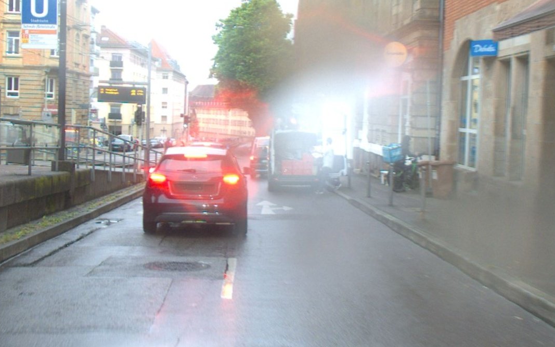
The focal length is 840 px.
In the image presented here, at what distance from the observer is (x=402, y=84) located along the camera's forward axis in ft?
99.8

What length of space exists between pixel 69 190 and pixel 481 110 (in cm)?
981

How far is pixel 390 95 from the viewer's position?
102ft

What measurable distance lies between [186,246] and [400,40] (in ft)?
50.0

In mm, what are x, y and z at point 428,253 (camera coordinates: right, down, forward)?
(2193, 1103, 12249)

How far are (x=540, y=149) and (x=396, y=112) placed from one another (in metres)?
15.3

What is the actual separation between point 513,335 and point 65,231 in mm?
8924

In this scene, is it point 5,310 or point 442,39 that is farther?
point 442,39

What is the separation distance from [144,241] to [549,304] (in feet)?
23.7

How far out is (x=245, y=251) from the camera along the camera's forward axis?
1253 centimetres

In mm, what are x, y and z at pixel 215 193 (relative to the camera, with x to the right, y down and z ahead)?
(-998, 296, 13410)

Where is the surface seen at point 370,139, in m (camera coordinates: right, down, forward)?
(3.99, -1.43, 36.32)

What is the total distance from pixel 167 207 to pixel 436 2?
15285 mm

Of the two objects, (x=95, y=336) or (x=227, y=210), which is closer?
(x=95, y=336)

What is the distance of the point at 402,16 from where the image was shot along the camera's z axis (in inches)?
1160

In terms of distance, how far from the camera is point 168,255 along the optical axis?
13337mm

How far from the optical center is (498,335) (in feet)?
23.8

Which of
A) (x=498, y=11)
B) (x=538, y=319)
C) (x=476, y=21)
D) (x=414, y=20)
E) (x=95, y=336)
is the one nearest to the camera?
(x=95, y=336)

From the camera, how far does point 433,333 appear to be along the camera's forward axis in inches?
284

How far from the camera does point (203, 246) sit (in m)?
13.1

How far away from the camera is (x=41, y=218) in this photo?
14570 millimetres

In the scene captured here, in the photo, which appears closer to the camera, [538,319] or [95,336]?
[95,336]

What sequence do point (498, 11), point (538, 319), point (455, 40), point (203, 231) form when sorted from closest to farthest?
point (538, 319)
point (203, 231)
point (498, 11)
point (455, 40)
